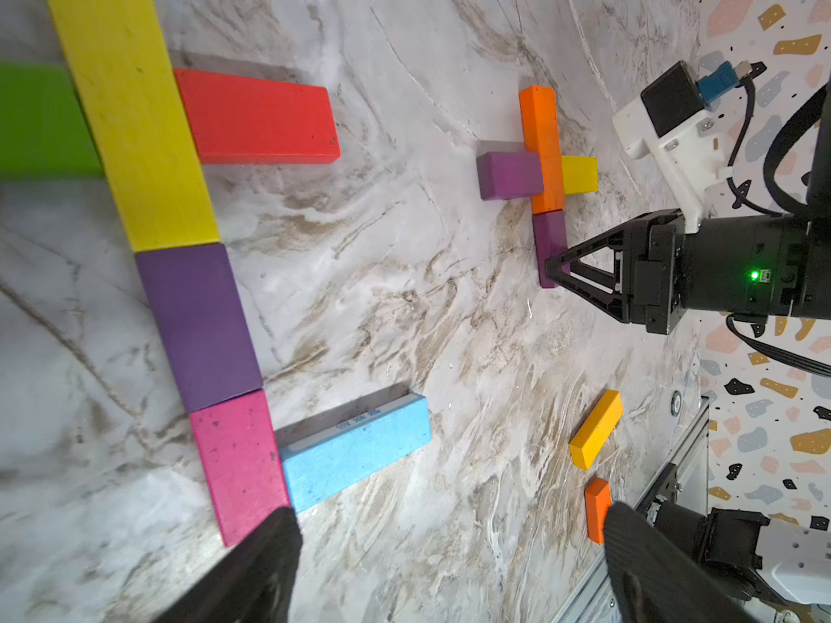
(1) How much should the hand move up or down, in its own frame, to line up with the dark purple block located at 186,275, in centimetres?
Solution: up by 4.2
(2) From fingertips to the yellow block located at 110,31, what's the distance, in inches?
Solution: 7.3
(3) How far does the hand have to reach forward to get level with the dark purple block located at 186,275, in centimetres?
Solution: 6.7
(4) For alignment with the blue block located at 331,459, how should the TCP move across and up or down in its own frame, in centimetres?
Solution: left by 6.2, then down by 5.2
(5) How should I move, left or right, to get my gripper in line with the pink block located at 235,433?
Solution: left
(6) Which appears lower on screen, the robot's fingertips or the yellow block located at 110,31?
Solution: the robot's fingertips
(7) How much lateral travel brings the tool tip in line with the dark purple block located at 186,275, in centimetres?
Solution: left by 10.3
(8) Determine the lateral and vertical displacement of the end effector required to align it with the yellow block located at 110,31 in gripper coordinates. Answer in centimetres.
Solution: left by 11.6, then up by 11.7
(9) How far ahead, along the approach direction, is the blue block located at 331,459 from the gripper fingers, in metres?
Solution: 0.069
